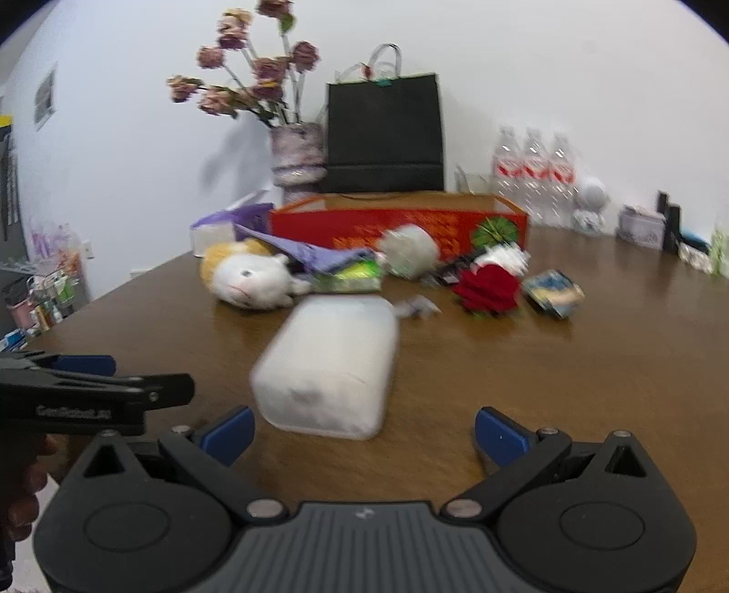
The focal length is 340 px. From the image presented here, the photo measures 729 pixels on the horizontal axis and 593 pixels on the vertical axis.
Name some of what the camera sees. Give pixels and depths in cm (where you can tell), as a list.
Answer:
- white plastic tub (325, 365): 15.9 cm
- green packet (352, 276): 33.0 cm
- red cardboard box (396, 224)
- black paper bag (385, 132): 63.0 cm

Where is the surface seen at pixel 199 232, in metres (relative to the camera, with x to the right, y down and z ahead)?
(-0.281, -0.165, 0.512)

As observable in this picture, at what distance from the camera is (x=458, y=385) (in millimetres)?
202

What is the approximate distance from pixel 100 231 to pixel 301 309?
5.207ft

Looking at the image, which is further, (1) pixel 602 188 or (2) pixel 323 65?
(2) pixel 323 65

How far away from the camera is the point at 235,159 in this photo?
33.91 inches

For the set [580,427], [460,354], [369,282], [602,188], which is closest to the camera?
[580,427]

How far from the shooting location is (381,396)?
16.4cm

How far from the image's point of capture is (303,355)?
0.552 ft

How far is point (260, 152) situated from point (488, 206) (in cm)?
64.7

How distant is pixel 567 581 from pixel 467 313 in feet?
0.874

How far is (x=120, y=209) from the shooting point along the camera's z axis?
3.540 ft

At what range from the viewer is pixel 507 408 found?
179 millimetres

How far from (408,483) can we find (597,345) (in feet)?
0.649

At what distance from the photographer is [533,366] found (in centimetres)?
21.2

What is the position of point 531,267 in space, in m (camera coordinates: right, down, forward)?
(0.217, -0.081, 0.401)

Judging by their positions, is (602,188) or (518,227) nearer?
(518,227)

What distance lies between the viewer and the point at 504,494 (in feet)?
0.197
